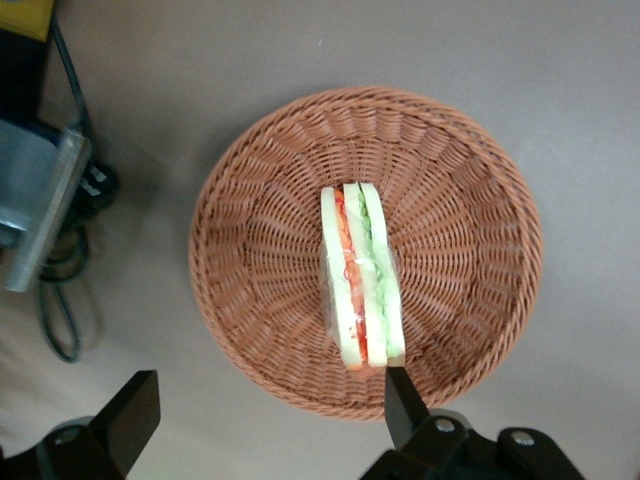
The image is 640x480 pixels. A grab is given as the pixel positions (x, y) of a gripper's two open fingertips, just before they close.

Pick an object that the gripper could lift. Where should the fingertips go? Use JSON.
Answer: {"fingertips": [[326, 315], [414, 305]]}

